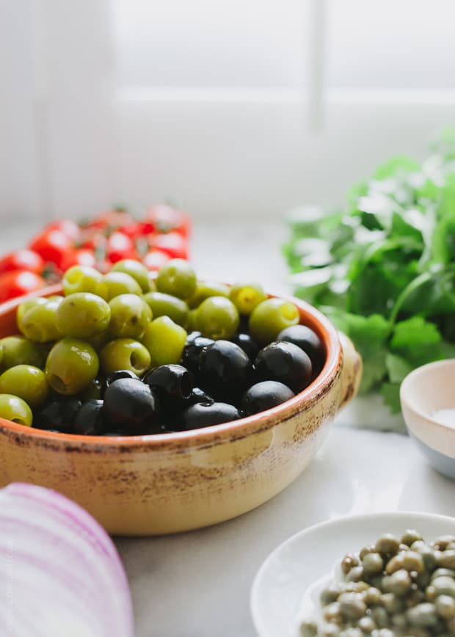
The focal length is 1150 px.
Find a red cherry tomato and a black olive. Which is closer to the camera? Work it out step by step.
Red cherry tomato: at (111, 219), depth ≈ 68.0 cm
Black olive: at (207, 415), depth ≈ 37.6 cm
Depths: 37.6 < 68.0
Answer: black olive
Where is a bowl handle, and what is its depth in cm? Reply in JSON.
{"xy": [349, 370], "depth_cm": 43.7}
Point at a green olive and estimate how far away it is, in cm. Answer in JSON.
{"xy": [71, 366], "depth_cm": 39.3}
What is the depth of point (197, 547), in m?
0.392
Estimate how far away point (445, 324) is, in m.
0.524
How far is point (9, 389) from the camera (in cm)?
39.7
